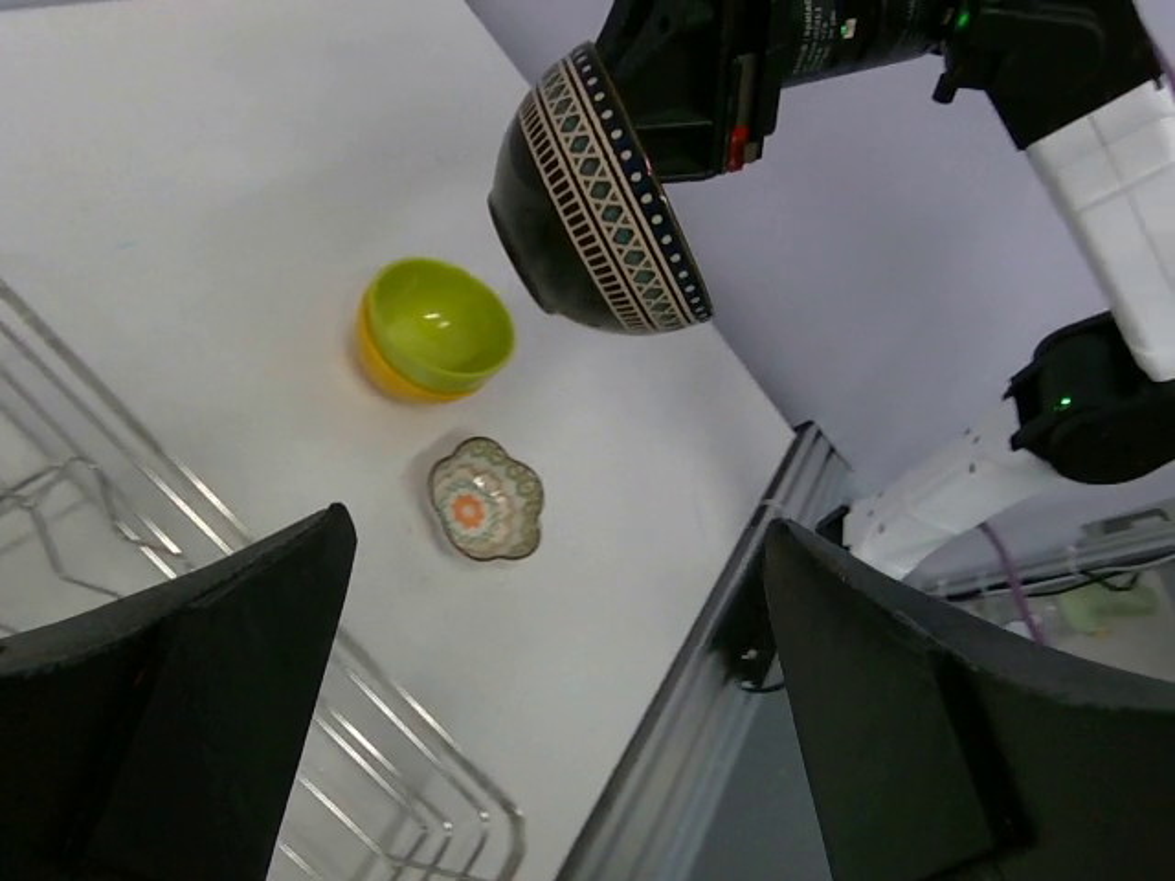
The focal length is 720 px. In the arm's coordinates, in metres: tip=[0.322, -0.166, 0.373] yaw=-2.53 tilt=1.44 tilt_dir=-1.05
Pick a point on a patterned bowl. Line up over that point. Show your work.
Patterned bowl: pixel (584, 224)
Where the gripper would land: (199, 730)
Error right in the image ≈ 0.021 m
Error up in the image ≈ 0.123 m
Image right, in the arm's axes = (cos(yaw), sin(yaw)) = (cos(-2.53), sin(-2.53)) = (-0.819, -0.574)
Image up, in the arm's axes = (-sin(yaw), cos(yaw)) = (0.574, -0.819)
Move = error right * image right + error up * image up = 0.021 * (-0.819, -0.574) + 0.123 * (0.574, -0.819) = (0.053, -0.113) m
Goal = tip + move = (0.322, -0.166) + (0.053, -0.113) = (0.375, -0.279) m
Length of the move = sqrt(0.053^2 + (-0.113)^2) = 0.125 m
Lined up before moving (within 0.02 m)? 0.125 >= 0.02, so no
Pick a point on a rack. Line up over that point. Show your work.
Rack: pixel (103, 518)
Where the gripper would land: (199, 730)
Error right in the image ≈ -0.081 m
Error up in the image ≈ 0.107 m
Image right, in the arm's axes = (cos(yaw), sin(yaw)) = (cos(-2.53), sin(-2.53)) = (-0.819, -0.574)
Image up, in the arm's axes = (-sin(yaw), cos(yaw)) = (0.574, -0.819)
Move = error right * image right + error up * image up = -0.081 * (-0.819, -0.574) + 0.107 * (0.574, -0.819) = (0.128, -0.041) m
Goal = tip + move = (0.322, -0.166) + (0.128, -0.041) = (0.450, -0.207) m
Length of the move = sqrt(0.128^2 + (-0.041)^2) = 0.134 m
Lined up before moving (within 0.02 m)? 0.134 >= 0.02, so no
